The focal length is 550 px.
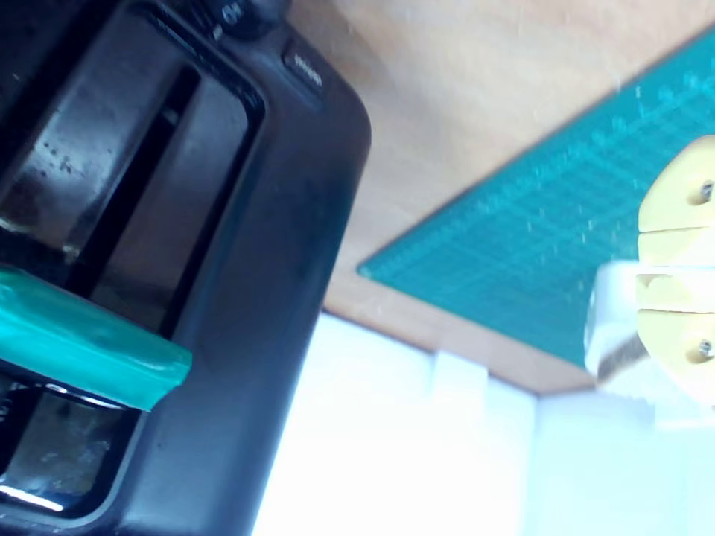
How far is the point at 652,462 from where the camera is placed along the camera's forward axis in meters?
0.59

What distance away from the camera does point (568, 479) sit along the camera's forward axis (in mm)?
672

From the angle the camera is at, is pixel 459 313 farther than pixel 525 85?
Yes

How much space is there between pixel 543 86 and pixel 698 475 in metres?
0.44

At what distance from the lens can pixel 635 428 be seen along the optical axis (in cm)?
63.0

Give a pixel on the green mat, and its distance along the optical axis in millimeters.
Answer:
(541,239), 450 millimeters

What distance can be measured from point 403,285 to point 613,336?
214 millimetres

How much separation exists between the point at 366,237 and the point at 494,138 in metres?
0.18

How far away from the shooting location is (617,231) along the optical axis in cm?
41.5

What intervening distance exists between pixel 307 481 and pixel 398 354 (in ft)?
0.64

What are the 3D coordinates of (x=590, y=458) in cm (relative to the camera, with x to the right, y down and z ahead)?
(27.5, 22.6, 66.1)

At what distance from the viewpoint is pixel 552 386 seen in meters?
0.73

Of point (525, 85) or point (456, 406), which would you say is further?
point (456, 406)

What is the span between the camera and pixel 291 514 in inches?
22.93

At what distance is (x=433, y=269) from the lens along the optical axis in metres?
0.54

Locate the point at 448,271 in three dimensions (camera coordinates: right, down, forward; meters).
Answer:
(0.088, 0.003, 0.533)

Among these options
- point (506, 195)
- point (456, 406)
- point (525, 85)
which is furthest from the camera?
point (456, 406)

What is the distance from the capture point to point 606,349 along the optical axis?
45.1 centimetres
